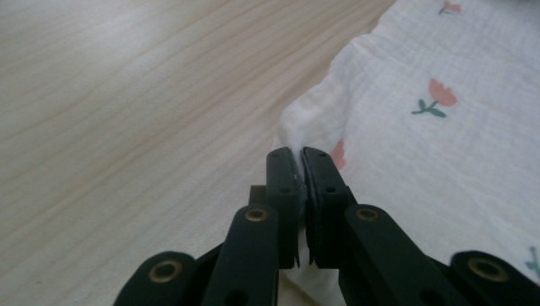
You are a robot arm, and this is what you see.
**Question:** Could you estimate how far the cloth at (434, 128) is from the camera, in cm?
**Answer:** 13.6 cm

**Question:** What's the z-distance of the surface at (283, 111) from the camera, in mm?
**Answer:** 126 mm

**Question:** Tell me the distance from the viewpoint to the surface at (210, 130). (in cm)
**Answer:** 12.1 cm

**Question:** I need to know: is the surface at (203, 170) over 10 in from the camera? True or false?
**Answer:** False

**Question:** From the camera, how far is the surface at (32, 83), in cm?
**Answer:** 12.1 cm

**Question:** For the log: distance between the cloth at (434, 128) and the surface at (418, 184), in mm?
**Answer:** 35 mm

